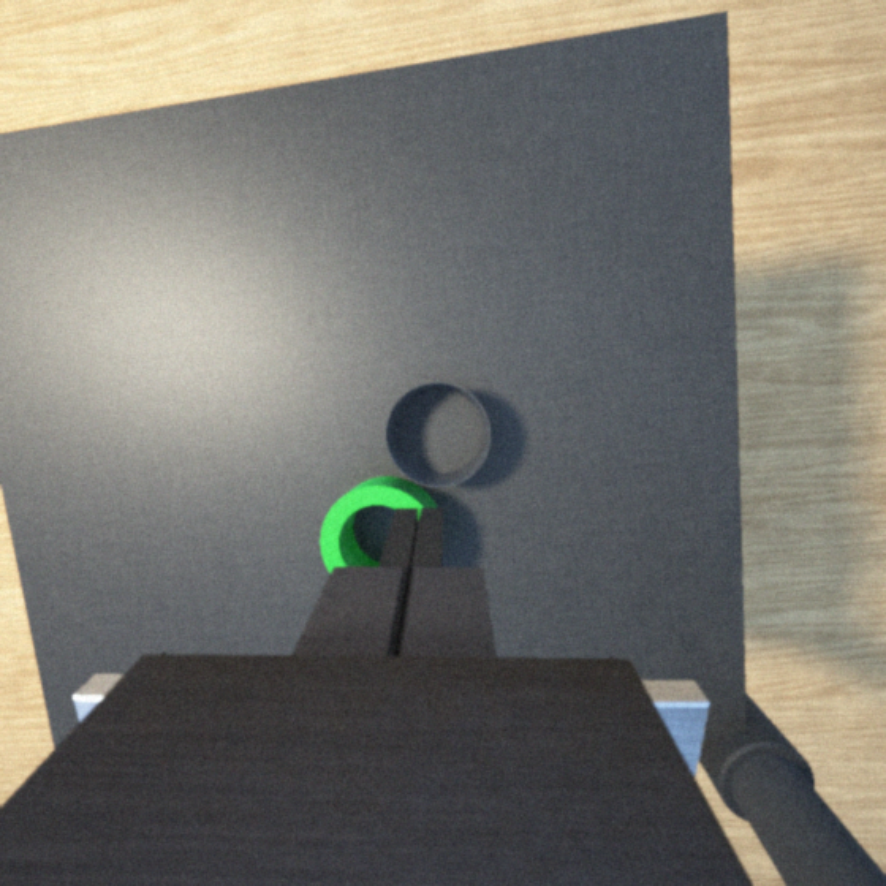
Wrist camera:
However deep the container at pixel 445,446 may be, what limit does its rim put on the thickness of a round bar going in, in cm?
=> 9
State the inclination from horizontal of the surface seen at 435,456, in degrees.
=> 0
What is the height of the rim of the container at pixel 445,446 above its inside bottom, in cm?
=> 4
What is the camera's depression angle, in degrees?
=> 82
